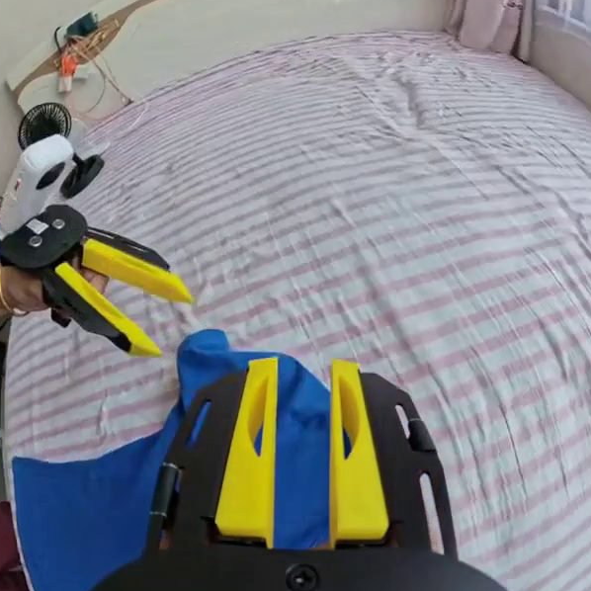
Relative to the camera, point (265, 351) sits at a depth of 28.9 cm.
Point (57, 391) has a depth from the camera of 33.2 cm.
The camera is separated from point (303, 446) by 22.7 cm.
